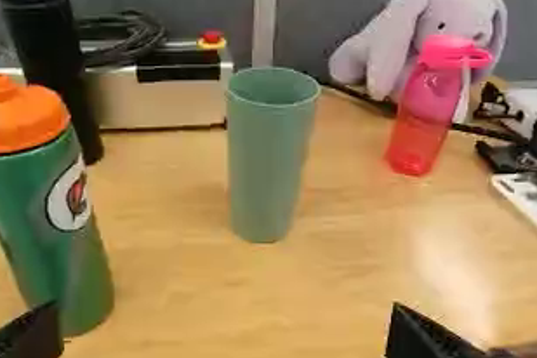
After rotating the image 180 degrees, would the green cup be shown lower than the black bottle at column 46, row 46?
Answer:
No
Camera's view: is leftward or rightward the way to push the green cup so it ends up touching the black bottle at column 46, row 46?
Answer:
Leftward
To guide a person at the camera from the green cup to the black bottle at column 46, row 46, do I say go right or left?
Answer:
Left
